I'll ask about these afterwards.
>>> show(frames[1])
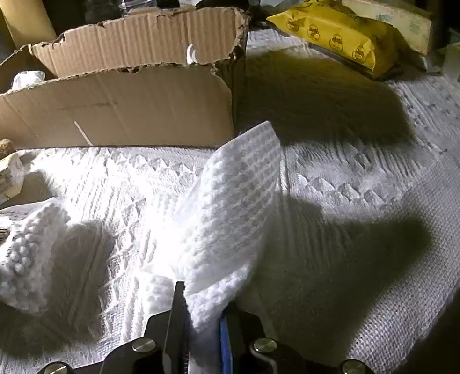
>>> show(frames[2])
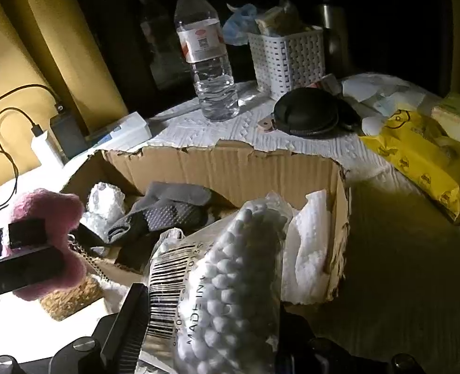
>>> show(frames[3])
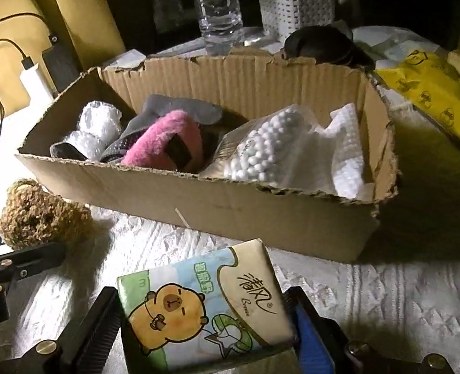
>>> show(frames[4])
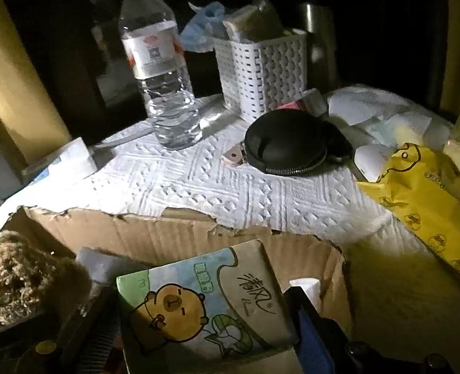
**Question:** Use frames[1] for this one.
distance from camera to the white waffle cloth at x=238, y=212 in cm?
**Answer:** 10.5 centimetres

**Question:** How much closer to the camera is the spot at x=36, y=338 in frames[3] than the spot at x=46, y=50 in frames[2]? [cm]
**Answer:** 18.0 centimetres

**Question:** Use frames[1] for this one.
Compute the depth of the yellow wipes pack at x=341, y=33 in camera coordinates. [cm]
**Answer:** 26.0 centimetres

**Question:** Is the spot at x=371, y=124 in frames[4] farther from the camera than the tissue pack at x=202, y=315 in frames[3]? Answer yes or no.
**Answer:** Yes

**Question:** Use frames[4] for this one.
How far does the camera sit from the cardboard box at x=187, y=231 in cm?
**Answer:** 17.6 centimetres

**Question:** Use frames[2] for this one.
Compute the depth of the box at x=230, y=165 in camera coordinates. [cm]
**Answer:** 26.5 centimetres

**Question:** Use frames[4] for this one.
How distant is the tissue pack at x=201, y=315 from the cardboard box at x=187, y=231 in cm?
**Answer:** 8.3 centimetres

